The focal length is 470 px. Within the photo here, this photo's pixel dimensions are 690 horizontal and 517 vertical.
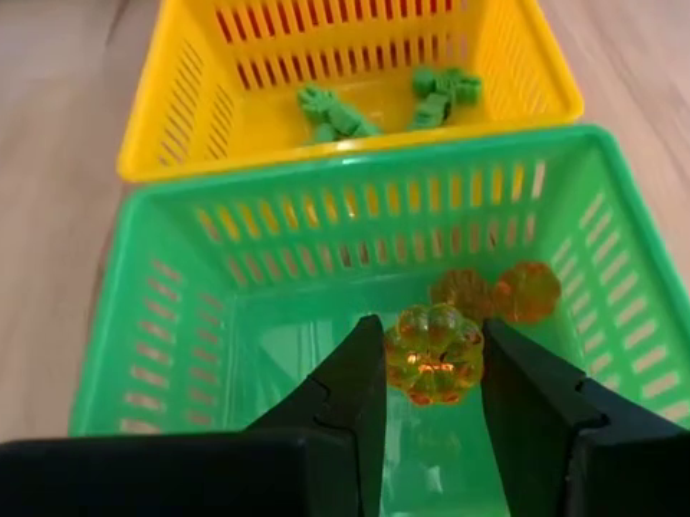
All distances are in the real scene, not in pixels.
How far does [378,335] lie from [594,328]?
0.09 metres

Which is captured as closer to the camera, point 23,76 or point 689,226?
point 689,226

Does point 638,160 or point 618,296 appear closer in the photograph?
point 618,296

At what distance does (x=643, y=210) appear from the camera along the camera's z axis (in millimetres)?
118

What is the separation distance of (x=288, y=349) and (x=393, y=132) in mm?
113

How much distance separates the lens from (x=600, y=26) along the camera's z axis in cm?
24.2

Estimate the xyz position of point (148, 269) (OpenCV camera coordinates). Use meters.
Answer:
(-0.060, 0.003, 0.150)

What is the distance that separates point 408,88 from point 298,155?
4.33 inches

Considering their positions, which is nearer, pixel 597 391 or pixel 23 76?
pixel 597 391

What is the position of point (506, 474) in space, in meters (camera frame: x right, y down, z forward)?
(0.030, 0.040, 0.083)

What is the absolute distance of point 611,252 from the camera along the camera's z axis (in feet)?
0.42

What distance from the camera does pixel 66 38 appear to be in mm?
316

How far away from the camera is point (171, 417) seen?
14.3 cm

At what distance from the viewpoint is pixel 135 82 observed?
0.28 meters

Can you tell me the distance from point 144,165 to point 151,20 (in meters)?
0.20

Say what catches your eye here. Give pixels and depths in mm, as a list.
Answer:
- small orange pumpkin trinket (431, 356): 98 mm
- green tray (217, 259): 175 mm
- yellow tray (176, 129): 189 mm

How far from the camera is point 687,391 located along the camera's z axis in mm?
101

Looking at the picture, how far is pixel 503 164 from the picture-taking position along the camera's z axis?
0.475 feet
